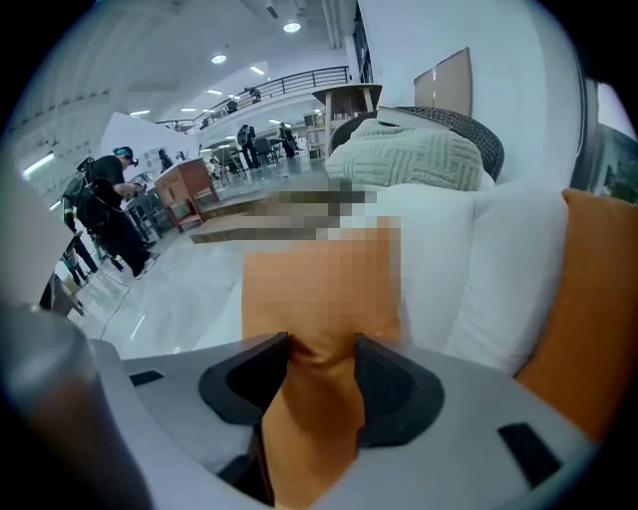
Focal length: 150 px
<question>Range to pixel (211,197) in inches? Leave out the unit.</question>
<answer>62</answer>
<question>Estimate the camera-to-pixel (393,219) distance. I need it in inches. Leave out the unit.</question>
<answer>7</answer>
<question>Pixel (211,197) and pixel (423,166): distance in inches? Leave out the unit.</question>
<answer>83</answer>
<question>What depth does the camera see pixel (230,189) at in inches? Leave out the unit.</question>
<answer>64</answer>
